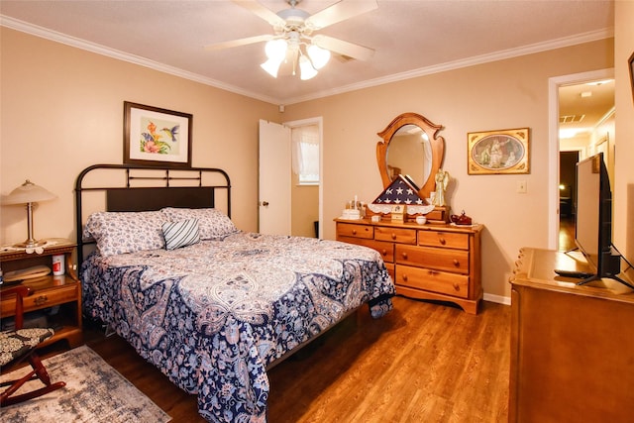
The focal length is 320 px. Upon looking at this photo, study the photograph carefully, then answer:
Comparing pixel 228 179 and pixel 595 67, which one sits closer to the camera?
pixel 595 67

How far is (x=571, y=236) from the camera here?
740 cm

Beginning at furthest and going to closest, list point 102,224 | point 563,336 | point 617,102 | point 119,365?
point 102,224 > point 119,365 > point 617,102 > point 563,336

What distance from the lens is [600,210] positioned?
1249mm

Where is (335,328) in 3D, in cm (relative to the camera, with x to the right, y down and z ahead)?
(16, 99, 274)

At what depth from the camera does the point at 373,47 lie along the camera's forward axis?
299 cm

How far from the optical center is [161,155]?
3439mm

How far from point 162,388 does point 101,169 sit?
2124 mm

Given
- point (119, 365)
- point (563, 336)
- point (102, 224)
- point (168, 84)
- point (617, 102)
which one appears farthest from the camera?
point (168, 84)

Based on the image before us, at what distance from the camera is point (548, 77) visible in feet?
9.70

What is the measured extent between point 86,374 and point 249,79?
3.24 meters

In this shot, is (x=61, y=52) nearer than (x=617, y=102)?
No

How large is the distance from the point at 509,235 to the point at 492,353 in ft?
4.40

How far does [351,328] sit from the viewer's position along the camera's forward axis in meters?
2.73

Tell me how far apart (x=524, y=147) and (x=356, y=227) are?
183cm

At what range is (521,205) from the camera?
3.12 meters

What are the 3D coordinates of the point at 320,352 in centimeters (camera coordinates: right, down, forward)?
(3, 102, 234)

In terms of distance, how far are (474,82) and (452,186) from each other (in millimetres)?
1083

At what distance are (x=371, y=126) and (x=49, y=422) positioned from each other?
3.79 m

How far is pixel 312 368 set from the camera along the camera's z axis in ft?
7.02

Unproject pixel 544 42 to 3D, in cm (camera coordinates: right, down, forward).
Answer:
(204, -152, 289)

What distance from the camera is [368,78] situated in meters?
3.87

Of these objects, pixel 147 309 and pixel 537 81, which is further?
pixel 537 81
